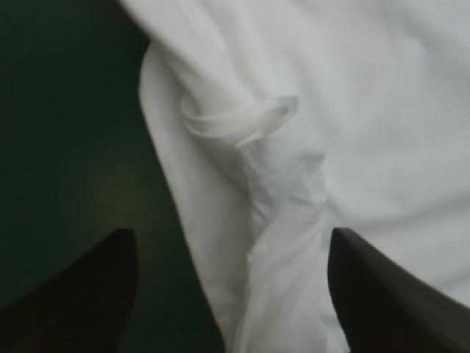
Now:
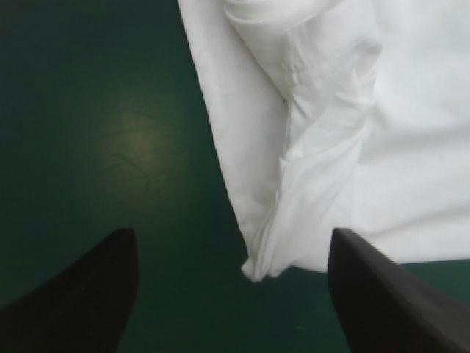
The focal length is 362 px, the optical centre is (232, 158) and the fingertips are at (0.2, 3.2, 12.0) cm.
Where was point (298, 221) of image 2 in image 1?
[269, 314]
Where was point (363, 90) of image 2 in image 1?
[314, 190]
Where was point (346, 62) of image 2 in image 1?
[294, 172]
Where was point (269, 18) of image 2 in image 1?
[222, 132]
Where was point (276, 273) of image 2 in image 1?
out of view
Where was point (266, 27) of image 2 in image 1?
[220, 140]
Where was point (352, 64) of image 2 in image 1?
[301, 169]
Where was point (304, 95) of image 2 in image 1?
[260, 199]
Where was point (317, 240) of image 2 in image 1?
[290, 333]
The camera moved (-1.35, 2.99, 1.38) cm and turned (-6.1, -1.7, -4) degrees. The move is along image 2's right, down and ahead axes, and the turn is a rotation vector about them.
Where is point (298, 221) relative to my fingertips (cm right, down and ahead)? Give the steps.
In image 1: (269, 314)
Lens distortion: small
With the camera's turn undone = (269, 314) rotated by (6.1, 1.7, 4) degrees = (269, 273)
Parallax in y = 273 - 221 = 52 px
Pixels from centre = 273 - 158 = 115 px
Depth = (focal length * move down - pixels from centre * move ahead) / parallax = (362 * 2.99 - 115 * 1.38) / 52 = (1082.38 - 158.7) / 52 = 923.68 / 52 = 17.8 cm
Right of the camera = (x - centre x) * depth / focal length = (298 - 232) * 17.8 / 362 = 3.2 cm
Down from the camera = (y - centre y) * depth / focal length = (221 - 158) * 17.8 / 362 = 3.1 cm
Offset = (right, down, depth) - fingertips = (3.2, 3.1, 17.8) - (0.2, 3.2, 12.0) = (3.0, -0.1, 5.8) cm
Between the fingers? no
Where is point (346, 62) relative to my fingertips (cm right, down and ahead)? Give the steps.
In image 1: (294, 172)
Lens distortion: small
With the camera's turn undone = (294, 172) rotated by (6.1, 1.7, 4) degrees = (305, 138)
Parallax in y = 138 - 62 = 76 px
Pixels from centre = 138 - 158 = -20 px
Depth = (focal length * move down - pixels from centre * move ahead) / parallax = (362 * 2.99 - (-20) * 1.38) / 76 = (1082.38 - (-27.6)) / 76 = 1109.98 / 76 = 14.6 cm
Right of the camera = (x - centre x) * depth / focal length = (346 - 232) * 14.6 / 362 = 4.6 cm
Down from the camera = (y - centre y) * depth / focal length = (62 - 158) * 14.6 / 362 = -3.9 cm
Offset = (right, down, depth) - fingertips = (4.6, -3.9, 14.6) - (0.2, 3.2, 12.0) = (4.4, -7.1, 2.6) cm
Between the fingers? no
